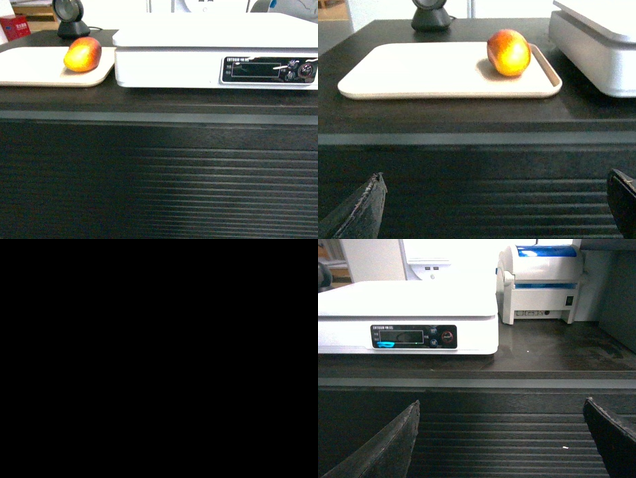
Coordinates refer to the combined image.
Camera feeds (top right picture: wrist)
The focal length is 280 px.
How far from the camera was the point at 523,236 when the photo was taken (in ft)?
1.280

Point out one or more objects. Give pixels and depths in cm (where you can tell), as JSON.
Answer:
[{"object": "black scanner", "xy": [429, 2], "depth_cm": 66.8}, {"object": "beige tray", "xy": [415, 73]}]

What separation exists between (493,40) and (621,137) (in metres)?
0.222

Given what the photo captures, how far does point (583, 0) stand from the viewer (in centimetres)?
49.8

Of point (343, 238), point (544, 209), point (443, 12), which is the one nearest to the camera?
point (343, 238)

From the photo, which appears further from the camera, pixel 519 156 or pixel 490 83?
pixel 490 83

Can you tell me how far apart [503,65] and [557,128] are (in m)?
0.126

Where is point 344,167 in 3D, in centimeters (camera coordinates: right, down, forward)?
(-16.6, 6.0, 33.9)

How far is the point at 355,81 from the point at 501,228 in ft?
0.977

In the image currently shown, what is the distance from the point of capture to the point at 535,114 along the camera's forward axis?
1.062ft

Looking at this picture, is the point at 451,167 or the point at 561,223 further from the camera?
the point at 561,223

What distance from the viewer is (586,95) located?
1.197 feet

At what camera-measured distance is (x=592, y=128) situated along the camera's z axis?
314mm

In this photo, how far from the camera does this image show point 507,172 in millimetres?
340

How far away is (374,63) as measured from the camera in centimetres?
47.5

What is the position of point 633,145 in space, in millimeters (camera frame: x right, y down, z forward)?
(185, 31, 329)

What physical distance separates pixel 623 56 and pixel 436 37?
0.442 metres

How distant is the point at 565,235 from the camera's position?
39.1 cm
